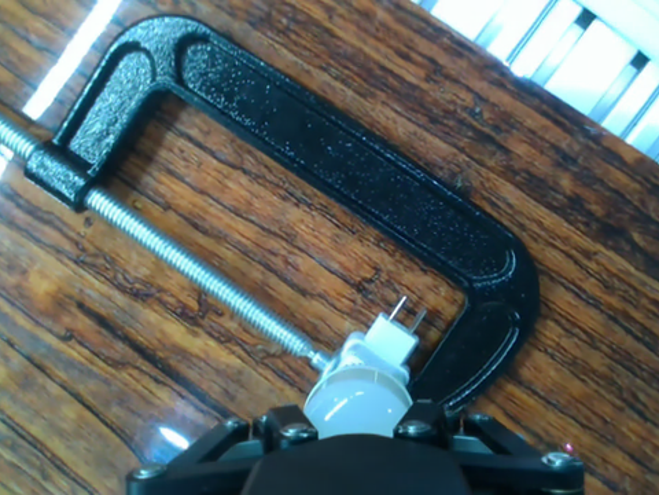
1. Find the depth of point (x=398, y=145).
36.8 cm
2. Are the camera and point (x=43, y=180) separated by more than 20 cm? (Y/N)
Y
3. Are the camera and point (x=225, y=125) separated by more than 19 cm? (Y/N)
Y
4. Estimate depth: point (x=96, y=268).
40.0 cm
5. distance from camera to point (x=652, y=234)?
35.4 cm
